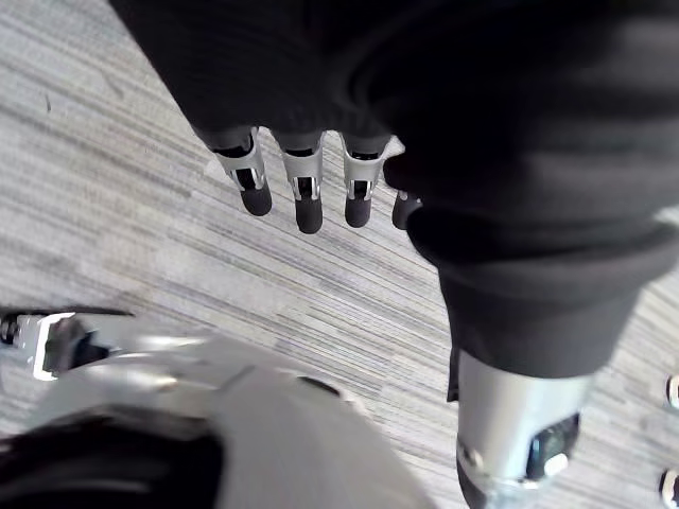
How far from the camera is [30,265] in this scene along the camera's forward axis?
46.2 centimetres

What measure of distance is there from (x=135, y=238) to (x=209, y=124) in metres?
0.492

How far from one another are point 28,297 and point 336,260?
466 millimetres

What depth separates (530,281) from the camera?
2.24 inches

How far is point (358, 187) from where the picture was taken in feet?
0.572

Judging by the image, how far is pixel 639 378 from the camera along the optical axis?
855 mm

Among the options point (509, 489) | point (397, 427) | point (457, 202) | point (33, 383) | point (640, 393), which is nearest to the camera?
point (457, 202)

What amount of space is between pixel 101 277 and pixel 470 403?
0.574m

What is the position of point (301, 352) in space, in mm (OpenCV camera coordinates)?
(-83, 157, 572)

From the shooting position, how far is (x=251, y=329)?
21.59 inches

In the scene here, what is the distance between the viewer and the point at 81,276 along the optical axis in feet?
1.575

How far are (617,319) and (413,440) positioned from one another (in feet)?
2.159

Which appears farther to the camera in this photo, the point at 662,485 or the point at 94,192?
the point at 662,485

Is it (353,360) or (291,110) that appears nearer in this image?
(291,110)

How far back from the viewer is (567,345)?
6.3cm

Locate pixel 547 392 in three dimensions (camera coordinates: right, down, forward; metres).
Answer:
(0.042, 0.027, 0.068)

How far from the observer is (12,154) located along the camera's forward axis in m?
0.462

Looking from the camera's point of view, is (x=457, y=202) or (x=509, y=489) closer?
(x=457, y=202)

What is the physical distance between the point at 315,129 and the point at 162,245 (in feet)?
1.643

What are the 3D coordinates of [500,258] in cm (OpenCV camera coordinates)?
(2.8, -0.1, 5.8)

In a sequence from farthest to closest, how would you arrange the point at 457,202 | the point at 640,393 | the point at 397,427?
1. the point at 640,393
2. the point at 397,427
3. the point at 457,202

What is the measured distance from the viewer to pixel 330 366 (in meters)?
0.586

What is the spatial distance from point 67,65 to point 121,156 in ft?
0.521
